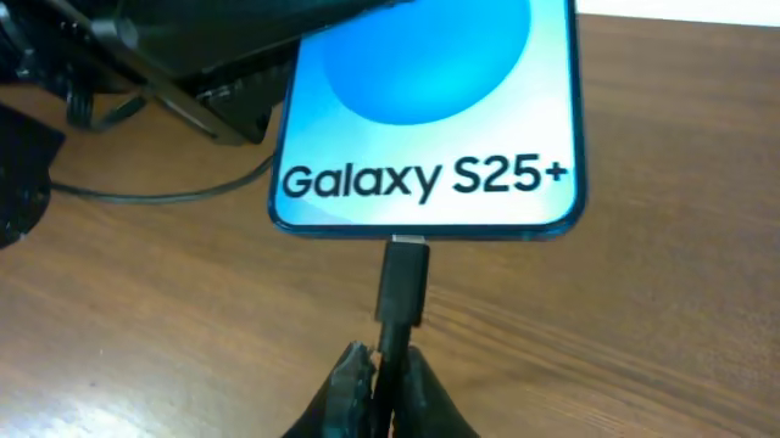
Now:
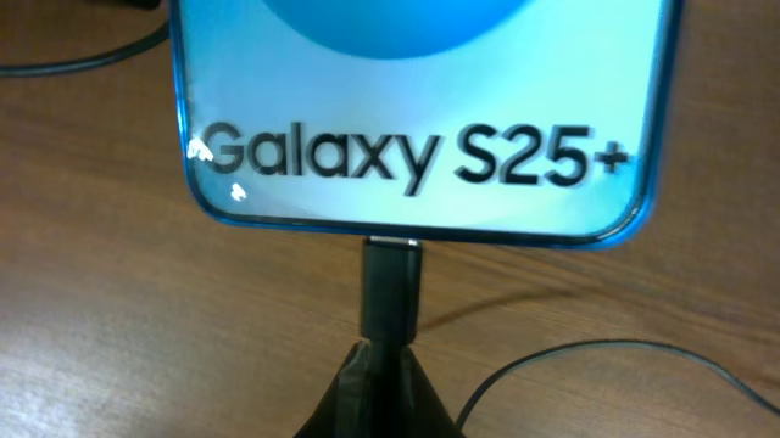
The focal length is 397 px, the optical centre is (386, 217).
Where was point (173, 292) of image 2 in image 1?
[252, 367]
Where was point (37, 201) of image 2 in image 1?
[154, 278]
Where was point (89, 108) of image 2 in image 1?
[206, 204]
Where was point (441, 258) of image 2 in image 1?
[500, 355]
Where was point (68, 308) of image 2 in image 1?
[163, 373]
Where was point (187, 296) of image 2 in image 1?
[263, 372]
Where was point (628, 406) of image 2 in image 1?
out of view
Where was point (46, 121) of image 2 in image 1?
[173, 213]
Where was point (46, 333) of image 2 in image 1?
[142, 395]
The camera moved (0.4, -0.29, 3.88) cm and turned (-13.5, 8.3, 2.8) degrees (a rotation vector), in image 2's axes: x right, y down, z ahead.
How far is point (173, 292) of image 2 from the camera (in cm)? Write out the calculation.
Match in image 1: (252, 367)
Lens distortion: small
With the camera's turn undone = (252, 367) rotated by (13.5, -8.3, -2.8) degrees = (200, 280)
Disparity in x = 200 − 173 = 27 px
Pixels from centre = 200 − 386 = -186 px
Depth = (focal length × move right − pixels from centre × move ahead) / disparity = (397 × 0.4 − (-186) × 3.88) / 27 = (158.8 − (-721.68)) / 27 = 880.48 / 27 = 32.6 cm
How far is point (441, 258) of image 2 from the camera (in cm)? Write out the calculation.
Match in image 1: (500, 355)
Lens distortion: small
With the camera's turn undone = (500, 355) rotated by (13.5, -8.3, -2.8) degrees = (439, 250)
Disparity in y = 250 − 258 = -8 px, too small to triangulate
Depth by eye ≈ 31.3 cm
